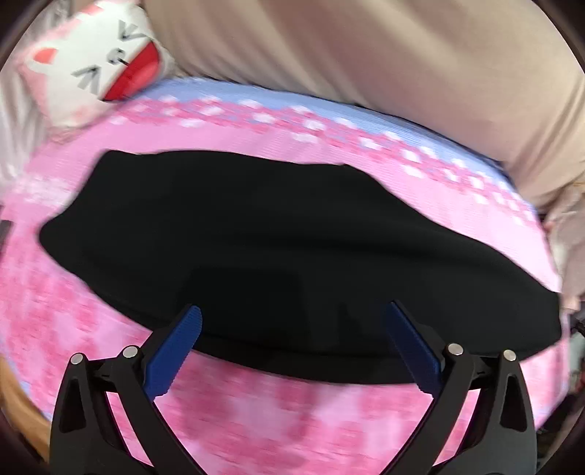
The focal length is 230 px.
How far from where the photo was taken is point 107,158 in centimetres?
20.6

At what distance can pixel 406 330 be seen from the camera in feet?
0.274

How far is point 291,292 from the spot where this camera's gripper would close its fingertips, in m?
0.047

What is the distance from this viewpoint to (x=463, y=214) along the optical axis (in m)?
0.299

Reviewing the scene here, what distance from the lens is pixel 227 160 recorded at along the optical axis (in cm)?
24.2

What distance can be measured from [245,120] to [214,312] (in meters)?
0.315

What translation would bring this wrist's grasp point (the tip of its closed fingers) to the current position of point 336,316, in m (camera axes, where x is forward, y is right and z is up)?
(0.041, 0.036, -0.028)

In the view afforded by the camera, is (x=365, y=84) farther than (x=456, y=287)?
Yes

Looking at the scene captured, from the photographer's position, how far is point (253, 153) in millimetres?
286

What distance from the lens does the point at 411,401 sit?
0.139 m

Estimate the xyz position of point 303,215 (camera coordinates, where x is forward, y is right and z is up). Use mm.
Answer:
(217, 12, 22)

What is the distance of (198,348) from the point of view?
143mm

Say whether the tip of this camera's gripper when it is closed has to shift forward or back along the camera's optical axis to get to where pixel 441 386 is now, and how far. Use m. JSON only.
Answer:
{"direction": "back", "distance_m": 0.081}

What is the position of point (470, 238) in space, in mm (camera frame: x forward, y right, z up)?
(252, 261, 0)

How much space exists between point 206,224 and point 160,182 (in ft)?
0.264

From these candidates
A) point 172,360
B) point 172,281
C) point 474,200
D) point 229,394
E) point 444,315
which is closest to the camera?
point 172,360

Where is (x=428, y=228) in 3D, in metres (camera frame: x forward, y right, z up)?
(0.240, 0.169, 0.012)

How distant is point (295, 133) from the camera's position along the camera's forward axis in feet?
1.096

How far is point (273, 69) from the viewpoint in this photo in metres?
0.380

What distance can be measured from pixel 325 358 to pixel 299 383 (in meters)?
0.028

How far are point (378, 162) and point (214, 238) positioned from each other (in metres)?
0.275

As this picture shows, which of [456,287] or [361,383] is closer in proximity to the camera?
[361,383]

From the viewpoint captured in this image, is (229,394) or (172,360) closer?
(172,360)

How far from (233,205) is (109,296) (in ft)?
0.481

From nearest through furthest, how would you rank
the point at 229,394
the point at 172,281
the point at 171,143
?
the point at 229,394, the point at 172,281, the point at 171,143

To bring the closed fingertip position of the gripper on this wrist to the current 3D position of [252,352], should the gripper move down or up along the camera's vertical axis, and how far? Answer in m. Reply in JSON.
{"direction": "down", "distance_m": 0.049}

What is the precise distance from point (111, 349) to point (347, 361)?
0.195m
